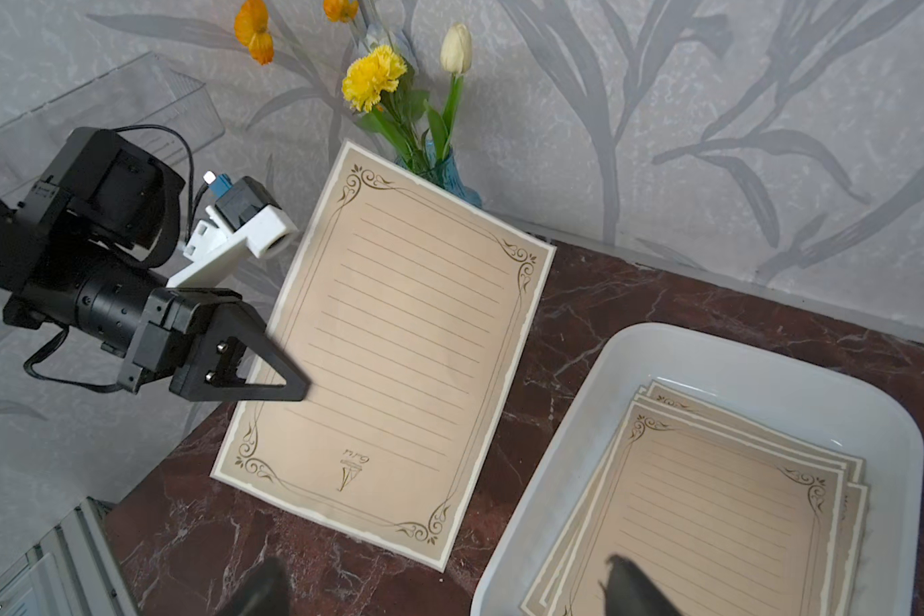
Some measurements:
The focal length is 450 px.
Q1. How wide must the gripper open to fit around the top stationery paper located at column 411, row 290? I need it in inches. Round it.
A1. around 7 in

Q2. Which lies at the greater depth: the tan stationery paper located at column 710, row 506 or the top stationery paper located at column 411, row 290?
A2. the tan stationery paper

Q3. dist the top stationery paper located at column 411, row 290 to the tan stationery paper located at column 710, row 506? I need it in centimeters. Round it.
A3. around 34 cm

